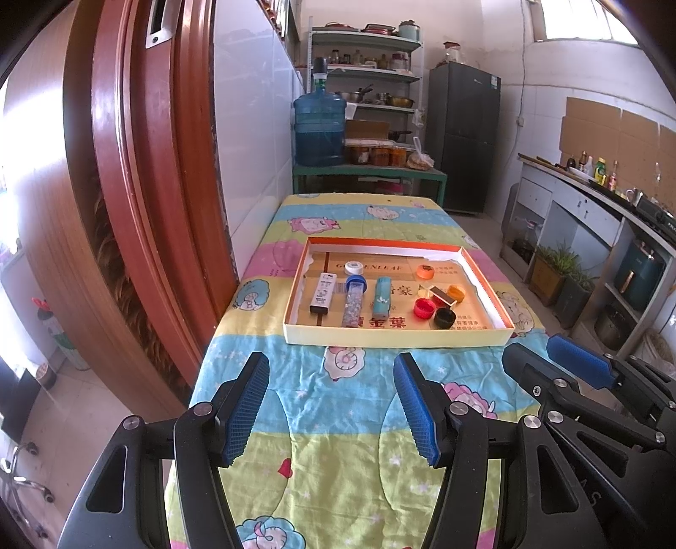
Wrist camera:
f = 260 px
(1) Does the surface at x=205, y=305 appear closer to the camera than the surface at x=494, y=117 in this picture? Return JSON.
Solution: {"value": true}
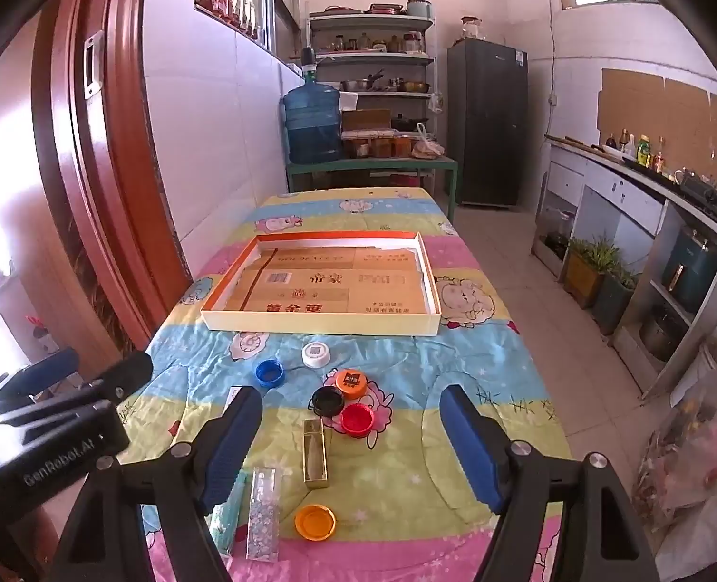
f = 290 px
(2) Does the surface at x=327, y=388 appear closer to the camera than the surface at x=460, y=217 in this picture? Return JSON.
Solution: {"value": true}
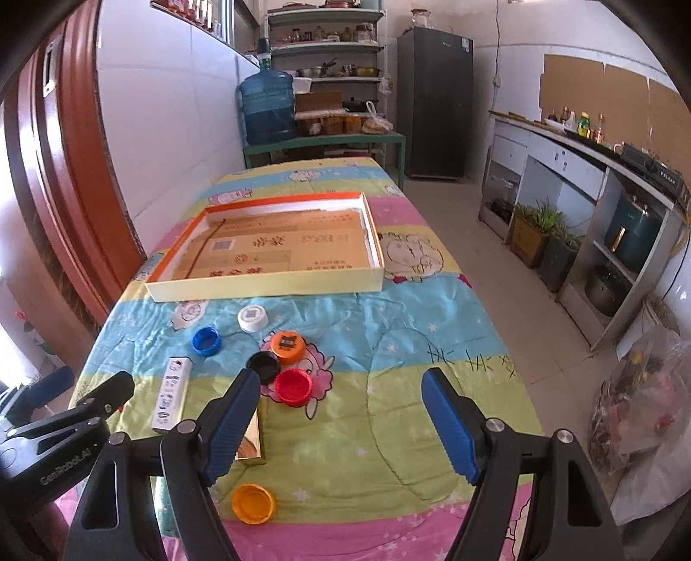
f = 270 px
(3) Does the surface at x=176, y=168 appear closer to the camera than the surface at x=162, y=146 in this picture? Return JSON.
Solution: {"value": false}
